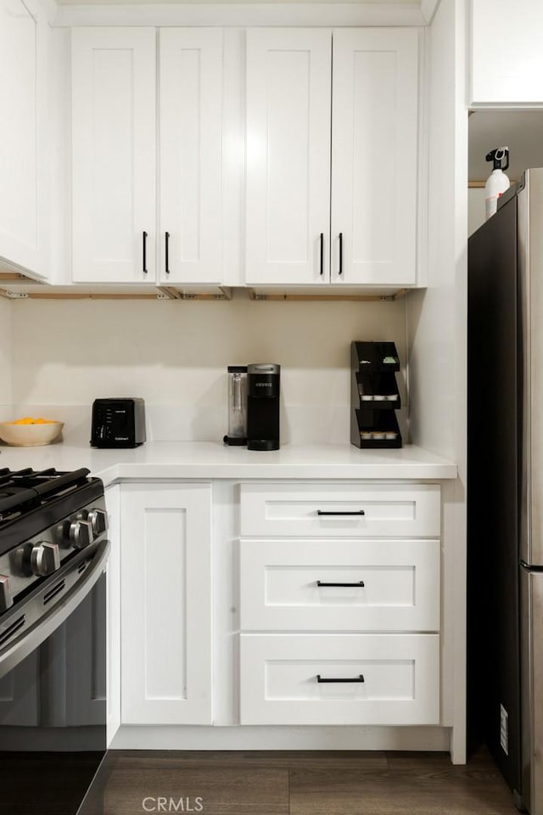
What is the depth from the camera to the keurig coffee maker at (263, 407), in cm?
201.2
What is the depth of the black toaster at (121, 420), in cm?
208.6
